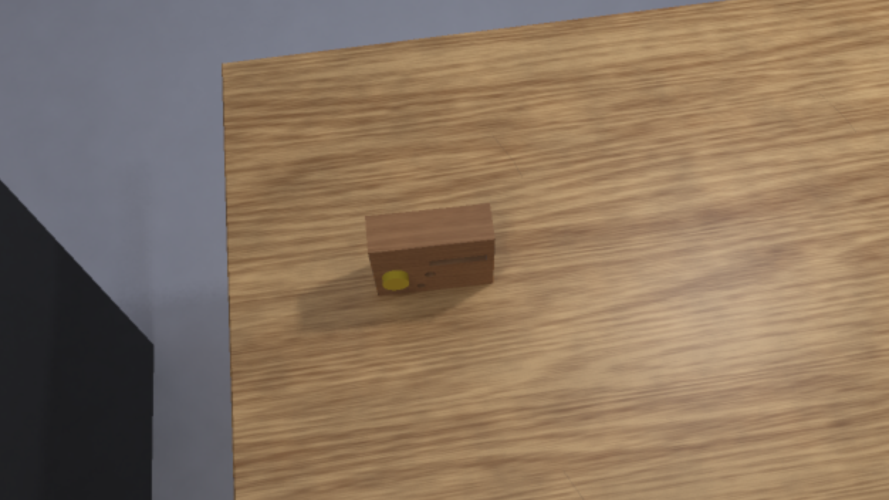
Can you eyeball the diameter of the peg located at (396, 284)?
23 mm
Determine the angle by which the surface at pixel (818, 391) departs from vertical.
90 degrees
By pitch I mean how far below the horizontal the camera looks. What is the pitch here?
62 degrees
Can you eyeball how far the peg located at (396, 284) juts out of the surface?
8 mm
